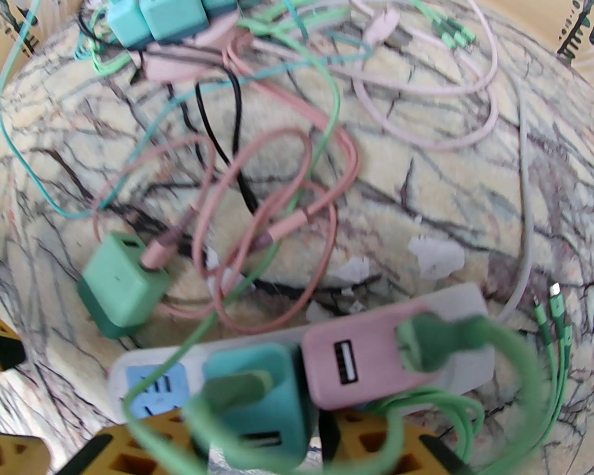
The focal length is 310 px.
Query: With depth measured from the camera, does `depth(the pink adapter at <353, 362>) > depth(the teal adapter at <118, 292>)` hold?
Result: no
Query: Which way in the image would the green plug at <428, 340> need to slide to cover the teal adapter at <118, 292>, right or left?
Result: left
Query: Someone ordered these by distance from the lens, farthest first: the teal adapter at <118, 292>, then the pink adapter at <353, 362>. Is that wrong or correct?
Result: correct
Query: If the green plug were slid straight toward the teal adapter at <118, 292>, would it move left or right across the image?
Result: left
